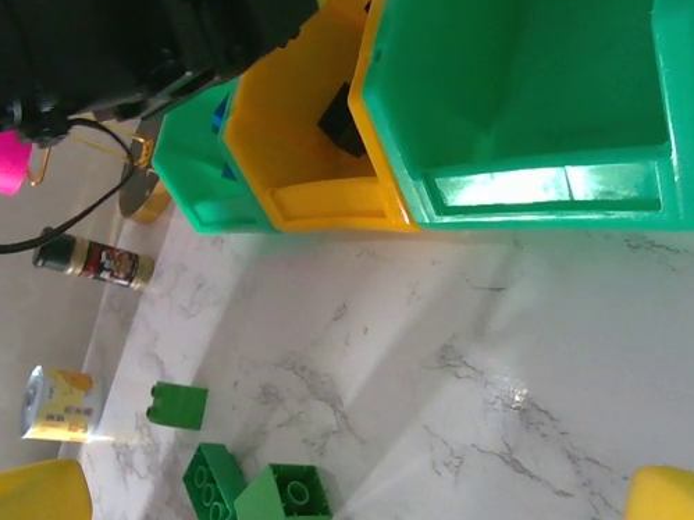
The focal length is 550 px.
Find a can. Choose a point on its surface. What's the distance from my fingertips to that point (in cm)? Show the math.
Where the fingertips would meet: at (357, 492), depth ≈ 9.3 cm
Can: at (66, 401), depth ≈ 55.7 cm
Forward = object depth − fingertip depth = 55.7 − 9.3 = 46.4 cm
Right of the fingertips ≈ -29.6 cm
Down from the fingertips ≈ 8.7 cm
Distance = √(forward² + right² + down²) = √(46.4² + (-29.6)² + 8.7²) = 55.7 cm
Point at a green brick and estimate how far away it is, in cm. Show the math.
Position in the image: (281, 506)
Edges: (238, 517), (326, 499)
Apparent size = √((326 − 238)² + (517 − 499)²) = 90 px
Physical size ≈ 4.8 cm
Depth = focal length × physical size / apparent size = 550 × 4.8 / 90 = 29.3 cm
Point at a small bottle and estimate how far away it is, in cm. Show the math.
Position in the image: (78, 256)
Edges: (90, 278), (98, 244)
Apparent size = √((98 − 90)² + (278 − 244)²) = 35 px
Physical size ≈ 3.4 cm
Depth = focal length × physical size / apparent size = 550 × 3.4 / 35 = 53.4 cm
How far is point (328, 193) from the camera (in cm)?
28.6
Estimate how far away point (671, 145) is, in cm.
15.5
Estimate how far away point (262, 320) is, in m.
0.39
